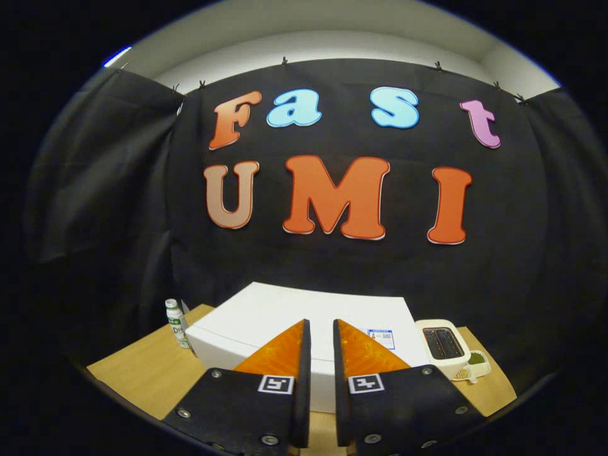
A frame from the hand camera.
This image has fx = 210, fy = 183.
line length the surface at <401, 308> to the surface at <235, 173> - 30 inches.
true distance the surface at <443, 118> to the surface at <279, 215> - 29 inches.
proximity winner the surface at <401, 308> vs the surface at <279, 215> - The surface at <401, 308>.
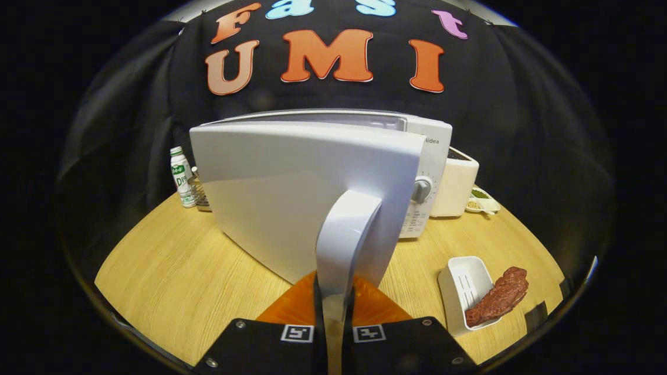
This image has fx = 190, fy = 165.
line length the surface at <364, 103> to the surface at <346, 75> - 6 inches.
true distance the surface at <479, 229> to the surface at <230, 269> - 21 inches.
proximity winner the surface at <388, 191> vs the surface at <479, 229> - The surface at <388, 191>.
